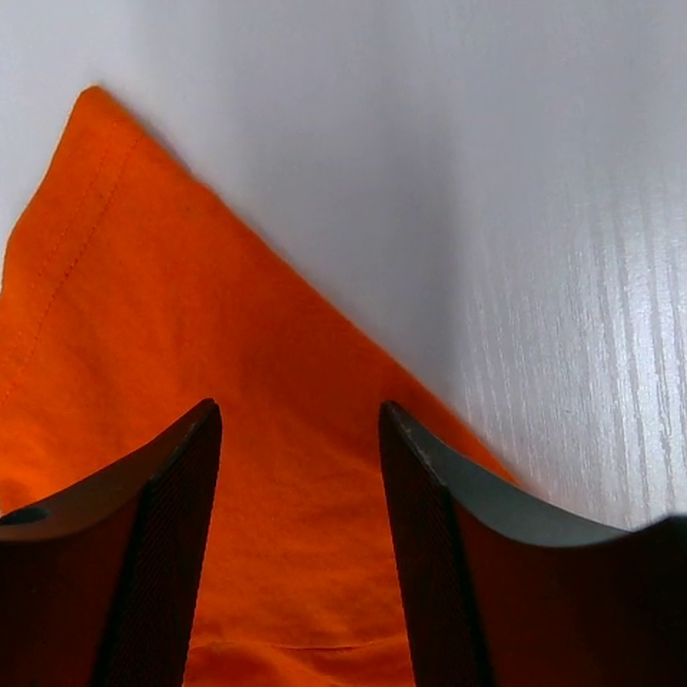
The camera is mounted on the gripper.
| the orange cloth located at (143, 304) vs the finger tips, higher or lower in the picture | Higher |
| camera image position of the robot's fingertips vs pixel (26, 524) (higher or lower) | Higher |
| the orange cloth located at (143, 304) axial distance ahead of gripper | 3 cm |
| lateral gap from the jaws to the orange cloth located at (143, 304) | Left by 4 cm |
